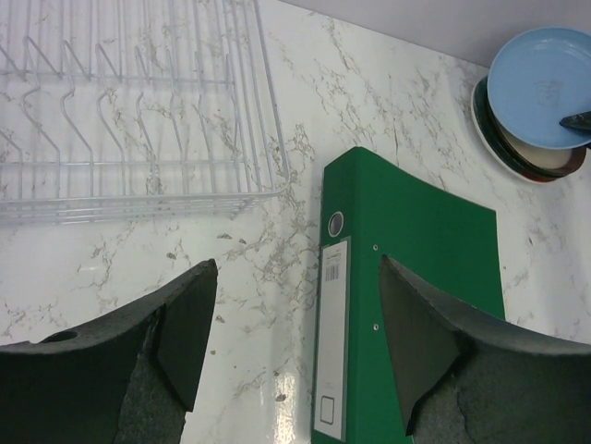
Question: Measure how far the green binder located at (416, 240) is from the gripper's fingertips.
A. 31.5 centimeters
B. 227.1 centimeters
C. 117.5 centimeters
D. 60.8 centimeters
Answer: A

